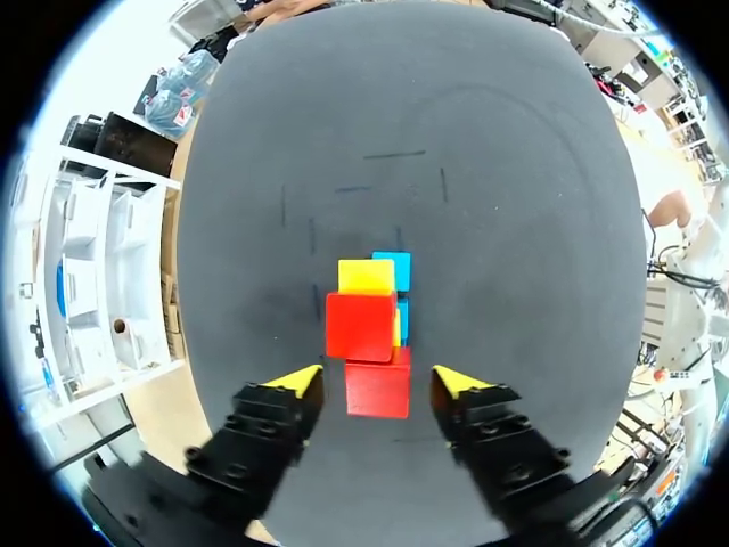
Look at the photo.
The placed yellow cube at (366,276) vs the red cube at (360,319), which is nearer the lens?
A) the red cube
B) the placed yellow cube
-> A
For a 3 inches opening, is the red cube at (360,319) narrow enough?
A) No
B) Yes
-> B
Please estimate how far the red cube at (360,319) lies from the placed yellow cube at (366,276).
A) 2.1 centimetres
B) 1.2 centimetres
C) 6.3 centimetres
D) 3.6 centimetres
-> D
